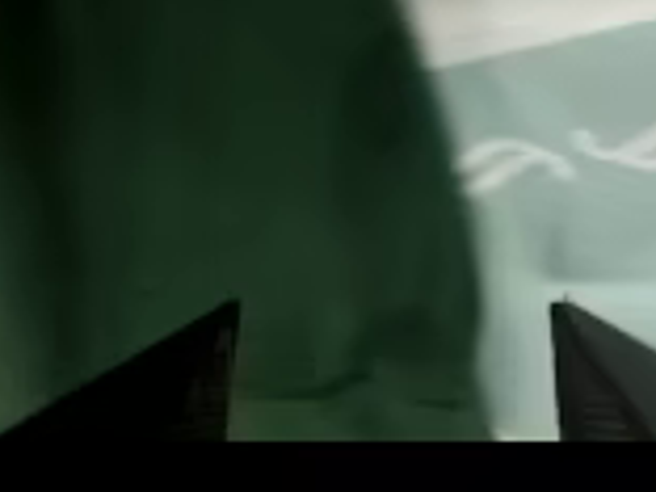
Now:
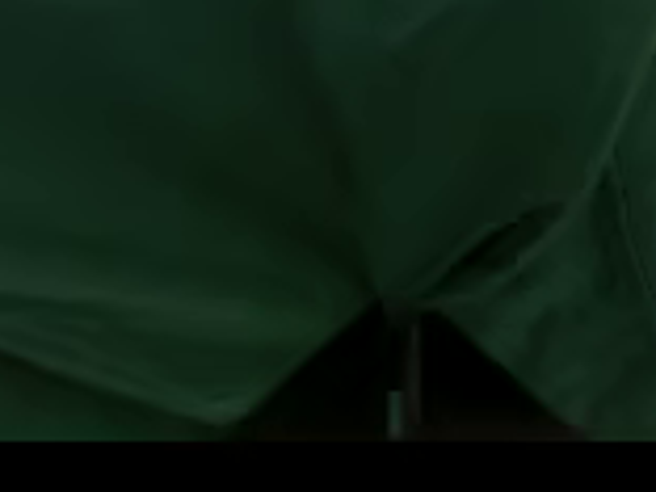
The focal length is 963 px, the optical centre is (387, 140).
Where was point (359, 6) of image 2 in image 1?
out of view
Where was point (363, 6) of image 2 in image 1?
out of view
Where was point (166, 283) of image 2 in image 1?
out of view
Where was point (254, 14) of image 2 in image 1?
out of view
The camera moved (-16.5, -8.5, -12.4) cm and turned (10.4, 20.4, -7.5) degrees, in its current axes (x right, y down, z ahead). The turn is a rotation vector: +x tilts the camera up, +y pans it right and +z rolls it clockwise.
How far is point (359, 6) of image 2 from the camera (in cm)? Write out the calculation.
In image 1: out of view, so can't triangulate
Depth by eye ≈ 23.3 cm
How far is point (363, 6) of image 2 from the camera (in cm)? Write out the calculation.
In image 1: out of view, so can't triangulate
Depth by eye ≈ 23.3 cm
